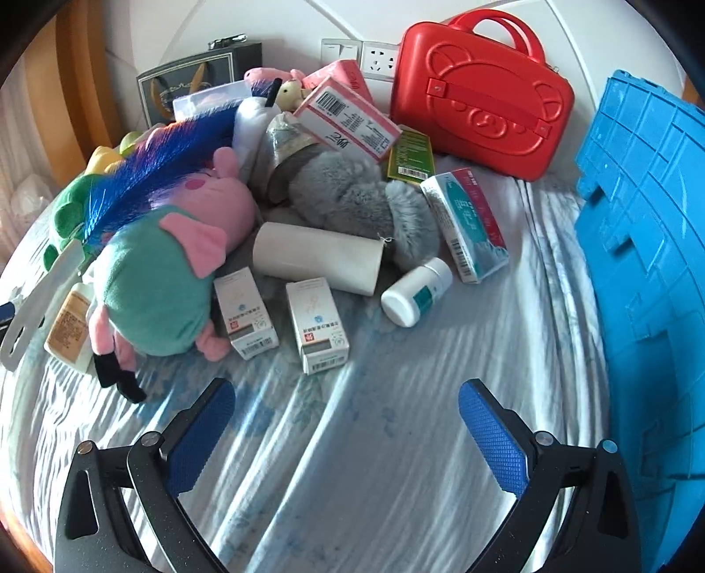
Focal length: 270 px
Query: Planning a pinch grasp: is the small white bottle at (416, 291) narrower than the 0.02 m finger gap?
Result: No.
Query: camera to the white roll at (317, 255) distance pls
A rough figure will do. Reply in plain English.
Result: Measured from the camera, the white roll at (317, 255) is 0.20 m away.
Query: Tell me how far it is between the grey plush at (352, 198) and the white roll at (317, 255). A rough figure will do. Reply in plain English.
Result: The estimated distance from the white roll at (317, 255) to the grey plush at (352, 198) is 0.06 m.
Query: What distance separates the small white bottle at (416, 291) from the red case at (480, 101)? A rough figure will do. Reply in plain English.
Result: The direct distance between the small white bottle at (416, 291) and the red case at (480, 101) works out to 0.34 m.
